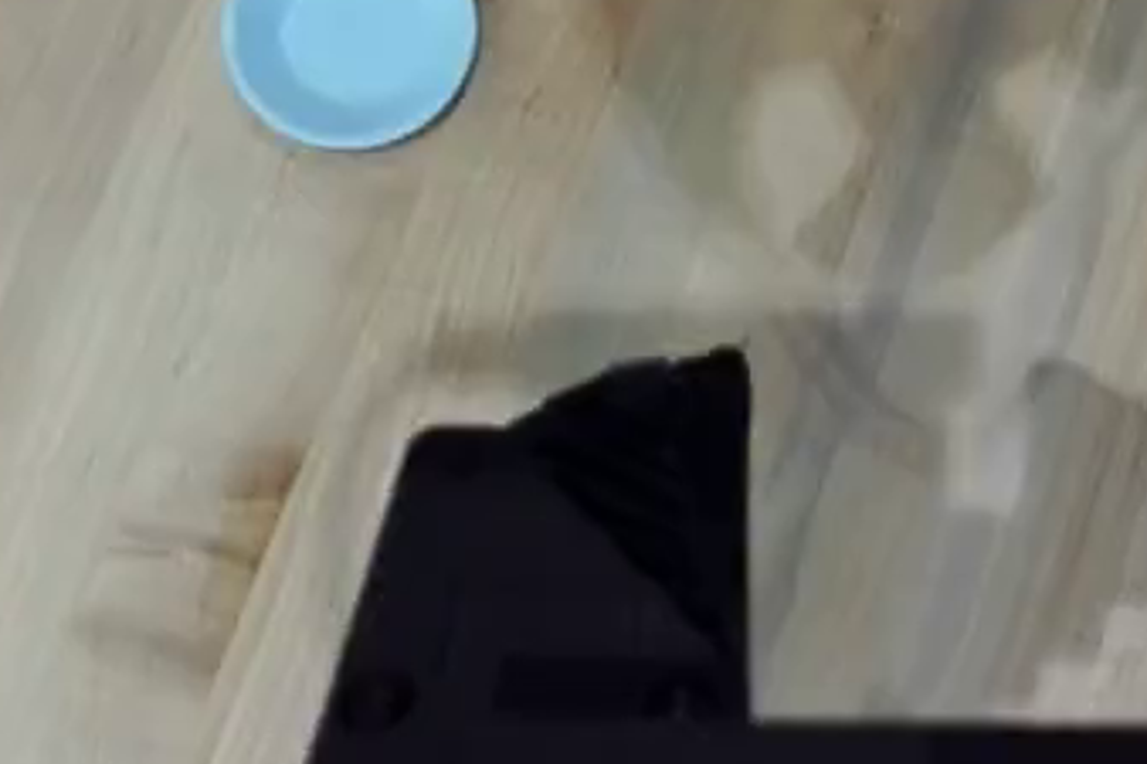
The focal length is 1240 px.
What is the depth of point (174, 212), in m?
0.391
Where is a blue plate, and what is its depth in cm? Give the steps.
Pixel: (351, 5)
Edge pixels: (225, 28), (476, 28)
Size in pixels = 476 − 225 = 251 px
Real size ≈ 7.8 cm
Distance = focal length × real size / size in pixels = 1240 × 7.8 / 251 = 38.5 cm
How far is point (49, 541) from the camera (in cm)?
37.8
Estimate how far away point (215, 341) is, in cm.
38.8
